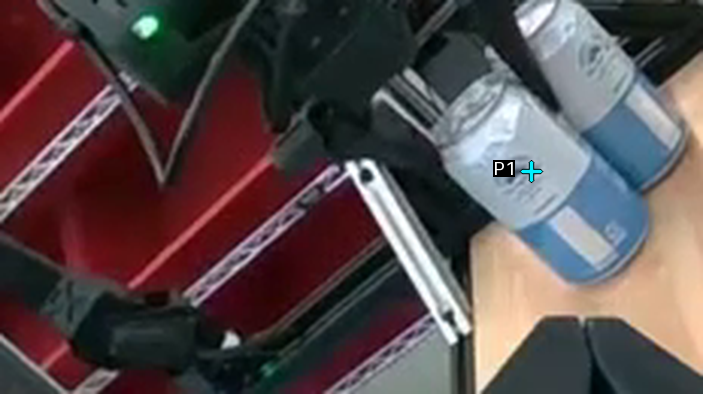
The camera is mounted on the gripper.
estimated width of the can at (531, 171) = 2.5 inches
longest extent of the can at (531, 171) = 5.1 inches
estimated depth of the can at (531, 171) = 20.2 inches
